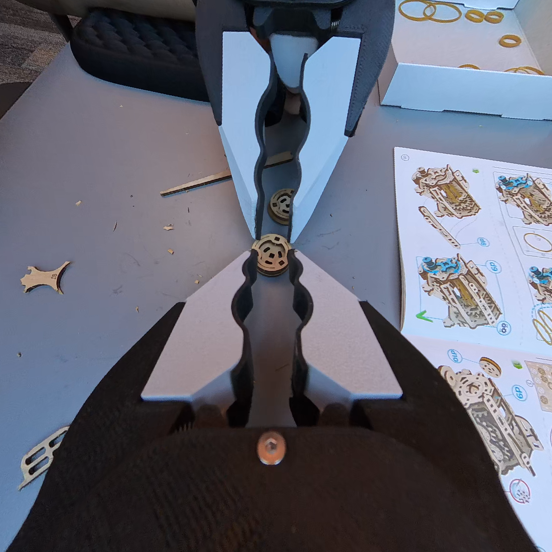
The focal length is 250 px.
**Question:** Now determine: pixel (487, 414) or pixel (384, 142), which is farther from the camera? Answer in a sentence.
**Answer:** As for pixel (487, 414) and pixel (384, 142), the farther away is pixel (384, 142).

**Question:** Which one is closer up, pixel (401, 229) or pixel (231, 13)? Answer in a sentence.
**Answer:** Of pixel (401, 229) and pixel (231, 13), the one in front from the camera's view is pixel (231, 13).

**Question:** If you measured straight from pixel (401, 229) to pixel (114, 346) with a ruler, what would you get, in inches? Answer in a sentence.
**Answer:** Between pixel (401, 229) and pixel (114, 346), the distance is 7.9 in.

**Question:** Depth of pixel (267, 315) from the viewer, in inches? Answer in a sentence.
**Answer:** Pixel (267, 315) lies at roughly 6.1 in from the camera.

